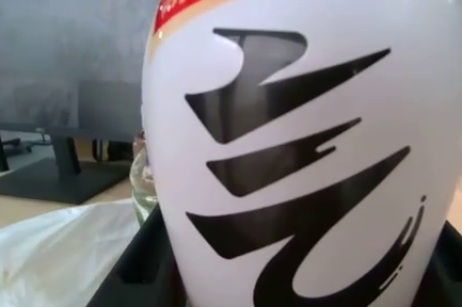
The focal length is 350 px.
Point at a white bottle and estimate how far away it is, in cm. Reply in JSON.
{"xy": [309, 182], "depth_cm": 5.8}
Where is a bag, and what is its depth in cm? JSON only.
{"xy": [31, 283], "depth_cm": 34.2}
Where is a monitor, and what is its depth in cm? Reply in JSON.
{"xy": [31, 64], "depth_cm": 60.5}
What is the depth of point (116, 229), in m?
0.405
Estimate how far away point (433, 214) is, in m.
0.068
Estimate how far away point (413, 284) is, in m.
0.078
